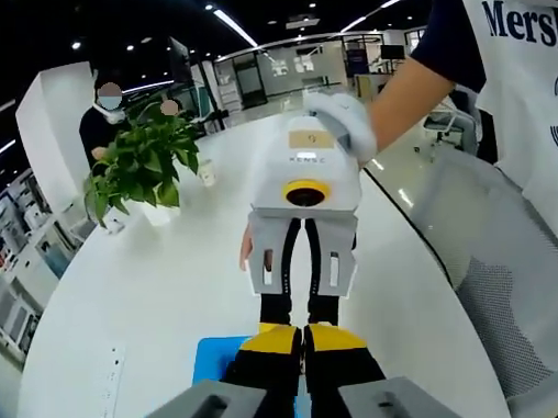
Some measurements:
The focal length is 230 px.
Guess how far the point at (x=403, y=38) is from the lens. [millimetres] roughly 4185 mm
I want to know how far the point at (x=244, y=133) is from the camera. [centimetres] roughly 136.2 cm
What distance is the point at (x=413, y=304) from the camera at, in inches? roughly 10.4 in
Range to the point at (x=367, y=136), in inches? roughly 5.3 in
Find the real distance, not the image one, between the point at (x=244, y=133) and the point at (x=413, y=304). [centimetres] roughly 131.3 cm
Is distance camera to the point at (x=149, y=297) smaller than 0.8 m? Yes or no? yes
